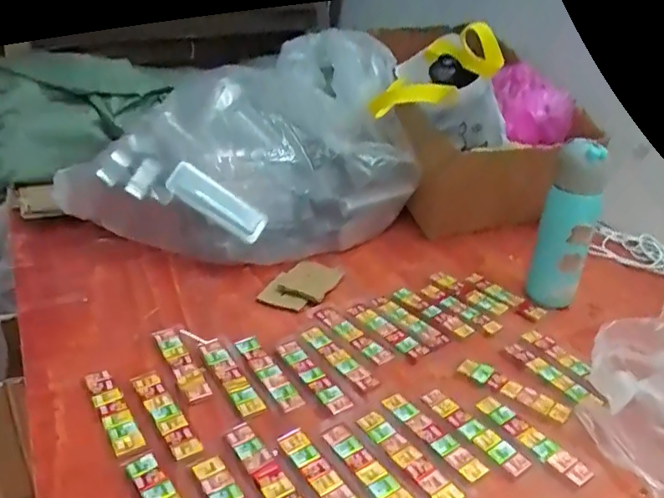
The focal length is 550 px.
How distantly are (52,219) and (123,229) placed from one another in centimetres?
11.4

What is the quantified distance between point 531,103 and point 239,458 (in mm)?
741

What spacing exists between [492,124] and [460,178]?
0.09m

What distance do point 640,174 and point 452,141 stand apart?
1.219ft

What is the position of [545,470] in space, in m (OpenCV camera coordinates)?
(0.195, 0.202, 0.504)

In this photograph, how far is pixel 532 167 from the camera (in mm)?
865

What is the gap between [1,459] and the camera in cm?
67.4

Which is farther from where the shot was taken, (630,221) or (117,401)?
(630,221)

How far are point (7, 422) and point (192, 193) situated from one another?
354mm

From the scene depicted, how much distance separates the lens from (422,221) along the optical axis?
89.9 cm

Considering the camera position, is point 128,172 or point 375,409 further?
point 128,172

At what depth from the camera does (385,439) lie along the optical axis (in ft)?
1.70

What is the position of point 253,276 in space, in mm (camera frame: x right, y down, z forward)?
(-108, 39, 762)

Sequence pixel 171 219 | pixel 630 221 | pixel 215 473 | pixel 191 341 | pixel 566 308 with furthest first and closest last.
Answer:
pixel 630 221
pixel 171 219
pixel 566 308
pixel 191 341
pixel 215 473

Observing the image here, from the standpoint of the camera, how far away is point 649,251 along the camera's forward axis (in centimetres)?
88.1

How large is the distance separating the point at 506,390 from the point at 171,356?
36.1 cm

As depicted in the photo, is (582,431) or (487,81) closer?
(582,431)

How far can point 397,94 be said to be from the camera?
75.8 centimetres

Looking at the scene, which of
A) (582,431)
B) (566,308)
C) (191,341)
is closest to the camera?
(582,431)

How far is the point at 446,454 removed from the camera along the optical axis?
19.94 inches

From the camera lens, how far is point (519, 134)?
950mm

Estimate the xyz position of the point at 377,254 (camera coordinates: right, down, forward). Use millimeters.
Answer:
(71, 8, 860)

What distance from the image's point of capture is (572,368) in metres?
0.62
